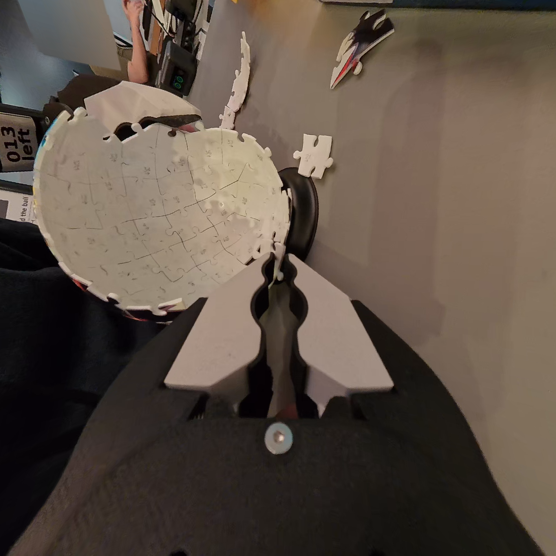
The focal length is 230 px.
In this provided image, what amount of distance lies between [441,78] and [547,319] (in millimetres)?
102

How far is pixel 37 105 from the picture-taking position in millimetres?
2472

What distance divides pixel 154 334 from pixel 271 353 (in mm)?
140

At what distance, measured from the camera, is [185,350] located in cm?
7.3

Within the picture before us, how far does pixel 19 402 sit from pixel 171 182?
0.20m

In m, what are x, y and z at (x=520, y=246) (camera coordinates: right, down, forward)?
(0.078, -0.010, 0.075)

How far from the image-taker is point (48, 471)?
0.17 metres

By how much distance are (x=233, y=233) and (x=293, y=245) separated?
0.175ft

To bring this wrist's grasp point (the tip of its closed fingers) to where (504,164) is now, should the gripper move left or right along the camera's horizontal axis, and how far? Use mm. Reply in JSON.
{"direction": "right", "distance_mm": 77}

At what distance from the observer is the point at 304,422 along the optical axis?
0.05 m

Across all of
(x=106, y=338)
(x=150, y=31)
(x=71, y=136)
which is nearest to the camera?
(x=71, y=136)

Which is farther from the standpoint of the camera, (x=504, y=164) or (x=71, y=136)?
(x=71, y=136)

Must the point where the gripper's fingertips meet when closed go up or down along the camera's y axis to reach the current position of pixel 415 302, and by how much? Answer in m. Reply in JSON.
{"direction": "down", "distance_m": 0.025}

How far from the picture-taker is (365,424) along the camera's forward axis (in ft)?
0.17

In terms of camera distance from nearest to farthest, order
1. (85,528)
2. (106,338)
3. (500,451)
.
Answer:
(85,528) < (500,451) < (106,338)

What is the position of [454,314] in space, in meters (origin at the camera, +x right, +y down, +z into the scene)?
(0.066, 0.014, 0.088)

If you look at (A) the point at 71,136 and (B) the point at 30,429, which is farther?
(B) the point at 30,429

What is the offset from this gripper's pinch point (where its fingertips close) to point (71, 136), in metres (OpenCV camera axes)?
(-0.101, -0.054, -0.039)

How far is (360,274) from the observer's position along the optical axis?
12.2 cm

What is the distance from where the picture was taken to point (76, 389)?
20.1 centimetres

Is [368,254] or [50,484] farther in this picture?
[50,484]

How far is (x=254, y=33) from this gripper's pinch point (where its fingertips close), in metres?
0.27

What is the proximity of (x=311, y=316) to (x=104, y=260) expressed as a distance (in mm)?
120

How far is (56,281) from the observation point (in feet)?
0.77

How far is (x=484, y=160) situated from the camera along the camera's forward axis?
0.09m

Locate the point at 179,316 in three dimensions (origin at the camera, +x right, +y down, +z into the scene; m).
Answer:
(-0.036, 0.014, 0.086)

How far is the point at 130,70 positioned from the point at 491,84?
1.93 m
